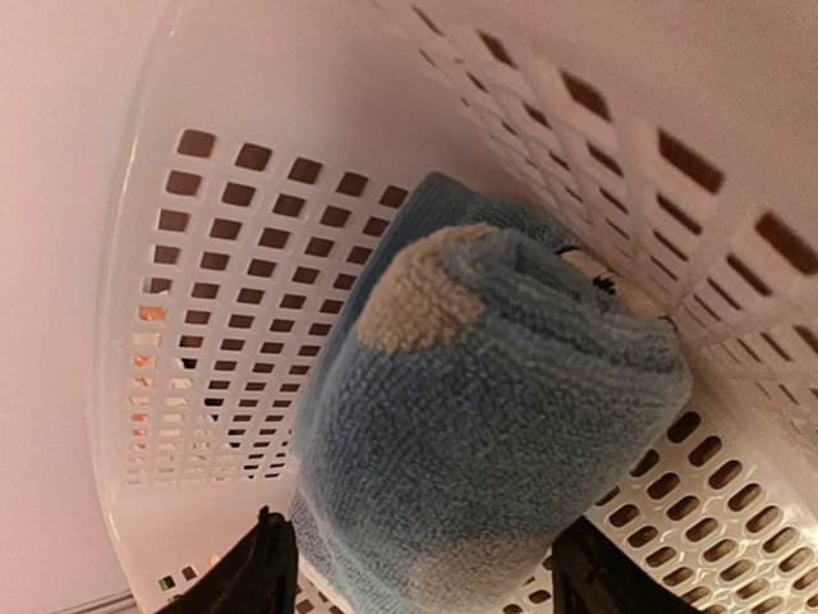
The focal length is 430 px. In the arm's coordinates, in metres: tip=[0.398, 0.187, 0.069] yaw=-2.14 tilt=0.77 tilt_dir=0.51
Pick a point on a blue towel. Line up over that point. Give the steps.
Blue towel: pixel (478, 440)
Going straight down, the gripper lands at: (422, 536)
Offset right in the image ≈ 0.016 m
Offset up in the image ≈ 0.030 m
Image right, in the arm's axes = (cos(yaw), sin(yaw)) = (cos(-2.14), sin(-2.14)) = (-0.539, -0.842)
Image up, in the arm's axes = (-sin(yaw), cos(yaw)) = (0.842, -0.539)
Move = offset right · image right + offset up · image up = 0.016 · (-0.539, -0.842) + 0.030 · (0.842, -0.539) = (0.017, -0.030) m
Goal = tip + move = (0.398, 0.187) + (0.017, -0.030) = (0.415, 0.157) m
Distance to move = √(0.017² + (-0.030)²) = 0.034 m
Lined up already (within 0.02 m)? 0.034 ≥ 0.02, so no
